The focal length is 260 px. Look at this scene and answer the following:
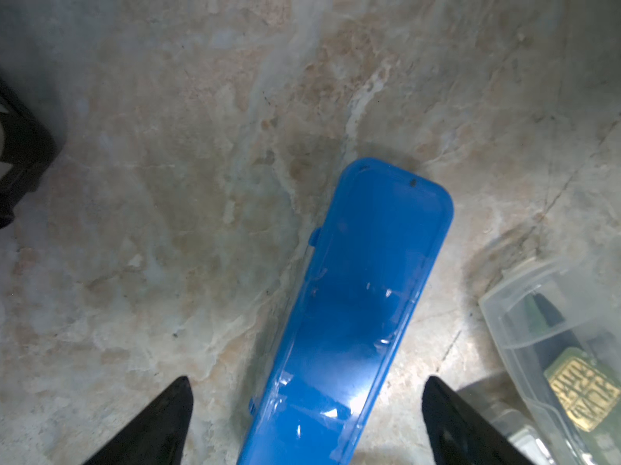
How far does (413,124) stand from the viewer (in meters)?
0.122

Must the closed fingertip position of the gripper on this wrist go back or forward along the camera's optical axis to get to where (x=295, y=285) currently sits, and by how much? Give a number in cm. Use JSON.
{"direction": "forward", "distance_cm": 3.7}

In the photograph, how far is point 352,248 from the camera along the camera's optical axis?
118mm

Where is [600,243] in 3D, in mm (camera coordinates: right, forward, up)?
(138, 126, -5)

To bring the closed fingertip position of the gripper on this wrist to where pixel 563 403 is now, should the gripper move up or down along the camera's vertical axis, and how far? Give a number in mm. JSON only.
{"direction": "down", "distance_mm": 17}

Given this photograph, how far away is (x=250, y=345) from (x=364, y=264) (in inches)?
2.80

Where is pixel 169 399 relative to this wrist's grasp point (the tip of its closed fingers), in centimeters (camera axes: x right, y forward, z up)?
(-4.2, -1.6, 0.4)

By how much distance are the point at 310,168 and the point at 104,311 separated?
0.420ft

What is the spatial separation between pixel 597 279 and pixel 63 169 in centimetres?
26.5

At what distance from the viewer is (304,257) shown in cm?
13.0

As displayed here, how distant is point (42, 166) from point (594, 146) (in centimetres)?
25.2

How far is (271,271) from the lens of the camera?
131 millimetres

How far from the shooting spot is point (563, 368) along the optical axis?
0.115 m

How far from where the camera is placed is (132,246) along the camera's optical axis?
131mm

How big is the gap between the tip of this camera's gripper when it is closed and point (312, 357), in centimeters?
3.0

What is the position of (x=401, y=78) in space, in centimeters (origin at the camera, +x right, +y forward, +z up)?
(4.1, 12.0, 6.6)

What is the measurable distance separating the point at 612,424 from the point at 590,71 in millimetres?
144

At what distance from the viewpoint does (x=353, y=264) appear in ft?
0.390

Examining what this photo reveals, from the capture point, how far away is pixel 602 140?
0.399 ft

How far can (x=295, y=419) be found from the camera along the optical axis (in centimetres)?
12.8

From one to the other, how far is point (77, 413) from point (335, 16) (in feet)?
0.769

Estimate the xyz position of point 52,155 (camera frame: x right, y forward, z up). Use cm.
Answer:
(-12.0, 12.0, 3.4)
